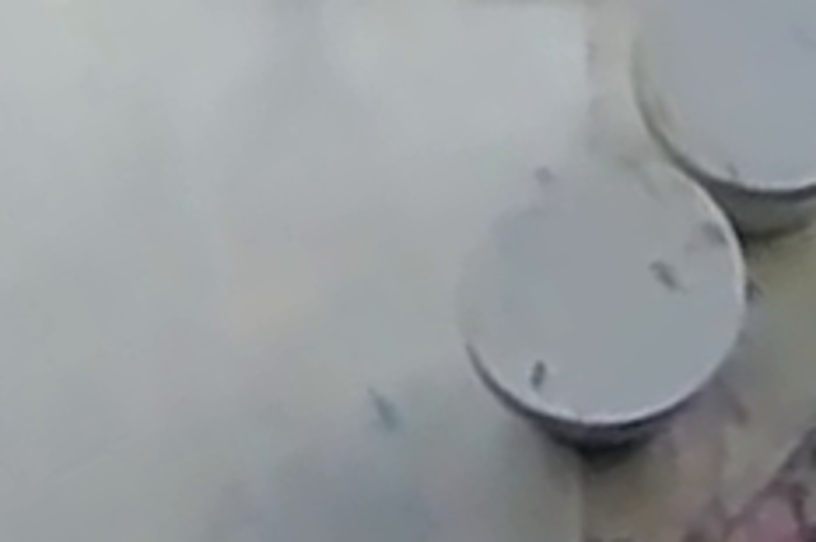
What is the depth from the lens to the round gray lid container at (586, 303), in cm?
66.1
